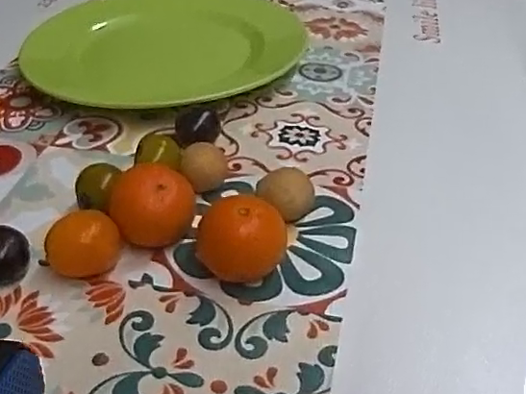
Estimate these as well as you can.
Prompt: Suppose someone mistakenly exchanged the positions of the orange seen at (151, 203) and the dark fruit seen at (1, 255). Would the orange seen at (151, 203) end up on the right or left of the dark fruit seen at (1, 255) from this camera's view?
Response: Left

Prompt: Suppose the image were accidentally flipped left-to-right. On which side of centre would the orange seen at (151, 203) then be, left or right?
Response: Right

